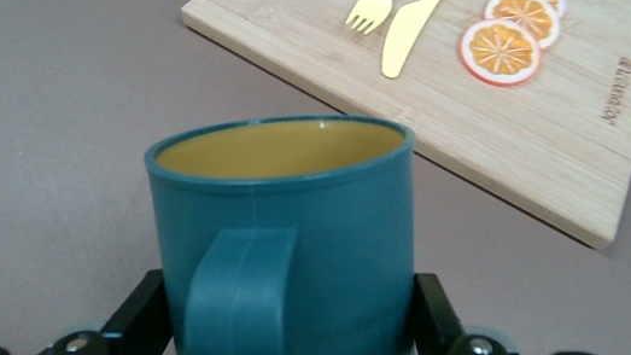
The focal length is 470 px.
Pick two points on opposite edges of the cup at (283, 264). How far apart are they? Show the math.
Real size ≈ 7.2 cm
Edges: (164, 265), (413, 264)
Size in pixels = √((413 - 164)² + (265 - 264)²) = 249 px
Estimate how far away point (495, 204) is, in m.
0.30
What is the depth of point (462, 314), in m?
0.26
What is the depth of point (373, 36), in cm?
34.6
